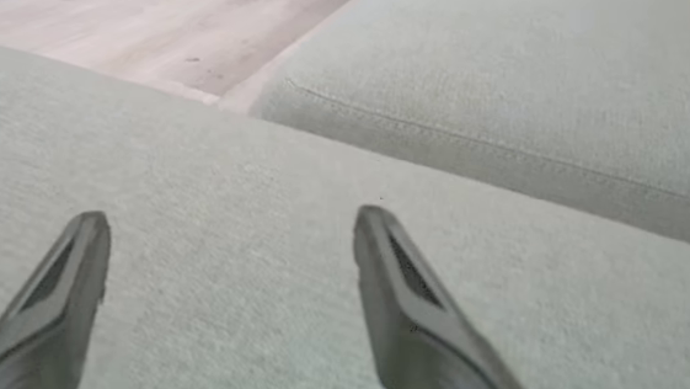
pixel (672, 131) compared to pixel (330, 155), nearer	pixel (330, 155)
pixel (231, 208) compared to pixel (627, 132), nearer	pixel (231, 208)
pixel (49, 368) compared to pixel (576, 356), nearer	pixel (49, 368)
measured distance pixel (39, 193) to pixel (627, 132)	16 inches
